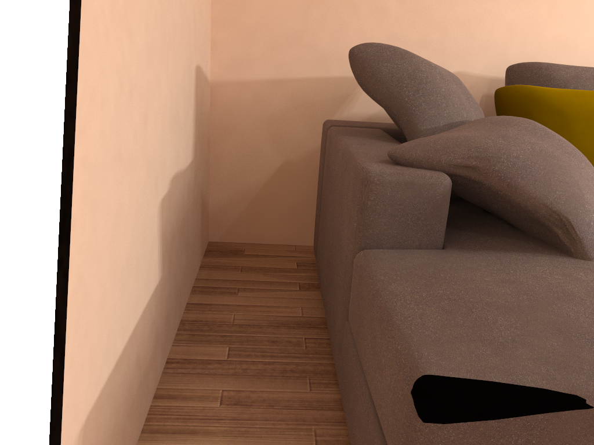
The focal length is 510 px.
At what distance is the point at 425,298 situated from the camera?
1.13 m

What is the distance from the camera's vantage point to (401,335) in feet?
3.27

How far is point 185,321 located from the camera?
6.79ft

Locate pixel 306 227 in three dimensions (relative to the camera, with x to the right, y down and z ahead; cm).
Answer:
(6, 3, 296)

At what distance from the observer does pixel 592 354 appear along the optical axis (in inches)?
37.0

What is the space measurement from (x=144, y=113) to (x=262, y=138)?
1.49 meters

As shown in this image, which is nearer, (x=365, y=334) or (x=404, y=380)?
(x=404, y=380)

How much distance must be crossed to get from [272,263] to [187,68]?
3.73ft

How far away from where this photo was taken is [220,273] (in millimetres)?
2547

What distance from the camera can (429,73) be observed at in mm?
1924

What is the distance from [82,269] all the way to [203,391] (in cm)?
86

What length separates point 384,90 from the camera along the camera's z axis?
1894 millimetres

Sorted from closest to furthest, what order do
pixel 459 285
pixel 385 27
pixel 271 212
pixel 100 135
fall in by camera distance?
pixel 100 135, pixel 459 285, pixel 385 27, pixel 271 212

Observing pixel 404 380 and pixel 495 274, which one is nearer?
pixel 404 380

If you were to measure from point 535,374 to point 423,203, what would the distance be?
24.7 inches

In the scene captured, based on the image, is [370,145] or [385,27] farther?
[385,27]

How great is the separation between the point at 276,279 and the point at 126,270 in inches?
52.6

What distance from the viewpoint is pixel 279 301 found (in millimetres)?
2292

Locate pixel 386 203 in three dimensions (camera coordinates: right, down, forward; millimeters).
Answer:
(247, -54, 1421)

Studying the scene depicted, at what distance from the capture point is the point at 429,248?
1.47 meters

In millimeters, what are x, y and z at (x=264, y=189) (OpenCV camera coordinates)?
(-184, -184, 2883)

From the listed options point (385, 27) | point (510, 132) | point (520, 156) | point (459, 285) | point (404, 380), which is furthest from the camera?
point (385, 27)

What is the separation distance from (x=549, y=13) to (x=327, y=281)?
1.88m
